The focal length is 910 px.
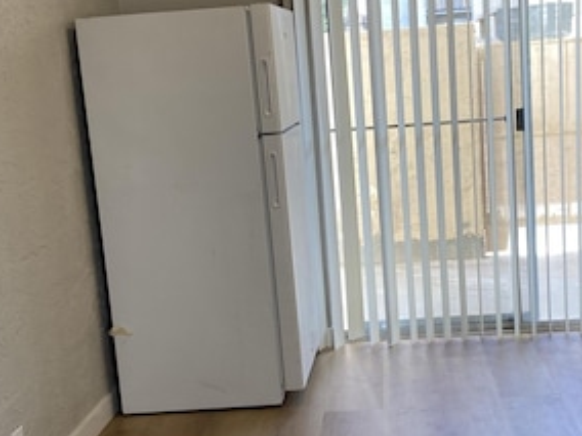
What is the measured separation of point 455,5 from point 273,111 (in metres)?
1.11

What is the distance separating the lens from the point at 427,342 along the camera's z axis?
426cm

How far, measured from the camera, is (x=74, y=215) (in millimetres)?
3425

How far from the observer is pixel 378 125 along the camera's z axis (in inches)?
162

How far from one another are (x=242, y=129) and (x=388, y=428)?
4.05 ft

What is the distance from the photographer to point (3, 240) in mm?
2787

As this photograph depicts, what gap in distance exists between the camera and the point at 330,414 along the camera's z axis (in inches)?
137

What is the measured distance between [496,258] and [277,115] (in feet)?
4.54

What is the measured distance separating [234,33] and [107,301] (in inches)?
46.4

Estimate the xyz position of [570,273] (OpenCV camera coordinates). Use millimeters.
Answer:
(1317, 260, 4180)

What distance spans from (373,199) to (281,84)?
91 cm

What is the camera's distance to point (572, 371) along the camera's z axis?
12.2 ft

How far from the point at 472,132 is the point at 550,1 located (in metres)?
0.66

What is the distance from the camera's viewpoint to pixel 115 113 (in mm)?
3497

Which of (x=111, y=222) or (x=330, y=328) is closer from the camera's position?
(x=111, y=222)

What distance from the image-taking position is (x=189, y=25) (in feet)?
11.2

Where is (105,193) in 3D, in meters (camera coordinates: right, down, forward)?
(-0.71, -0.09, 3.55)

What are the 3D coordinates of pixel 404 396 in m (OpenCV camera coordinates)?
(0.46, 0.72, 3.60)

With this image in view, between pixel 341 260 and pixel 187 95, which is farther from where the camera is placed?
pixel 341 260

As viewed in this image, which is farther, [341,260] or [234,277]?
[341,260]

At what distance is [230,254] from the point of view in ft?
11.6
